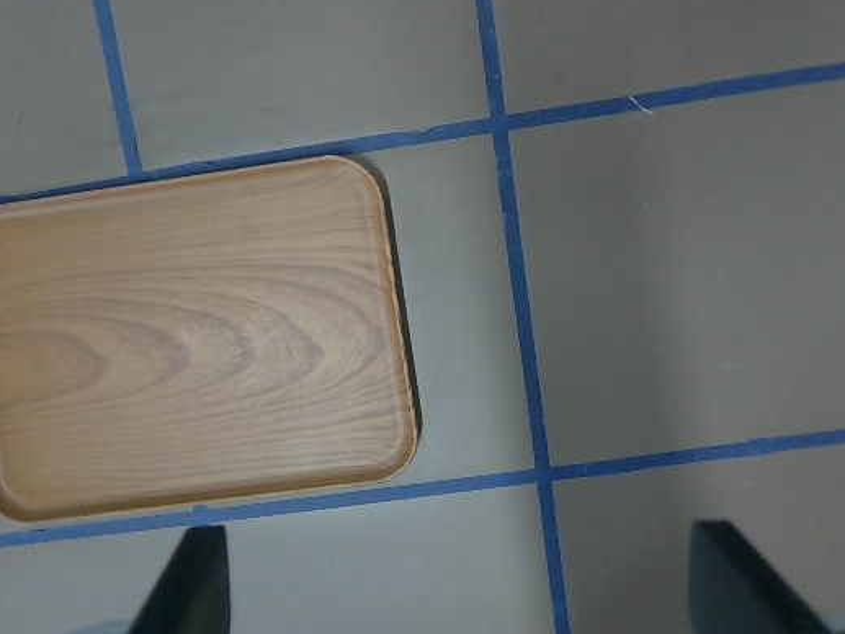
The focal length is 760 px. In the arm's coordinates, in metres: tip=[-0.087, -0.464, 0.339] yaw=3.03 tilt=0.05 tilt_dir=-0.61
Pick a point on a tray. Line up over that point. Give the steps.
Tray: at (185, 340)
Spot straight below the gripper: (439, 308)
Error right in the picture ≈ -0.174 m
Error up in the picture ≈ -0.019 m
Picture right, in the arm's axes = (cos(yaw), sin(yaw)) = (cos(3.03), sin(3.03)) = (-0.994, 0.111)
Picture up, in the arm's axes = (-sin(yaw), cos(yaw)) = (-0.111, -0.994)
Move = error right * picture right + error up * picture up = -0.174 * (-0.994, 0.111) + (-0.019) * (-0.111, -0.994) = (0.175, 0.000) m
Target = tip + move = (-0.087, -0.464) + (0.175, 0.000) = (0.088, -0.464) m
Length of the move = sqrt(0.175^2 + 0.000^2) = 0.175 m
Lined up to begin with (within 0.02 m)? 0.175 >= 0.02, so no
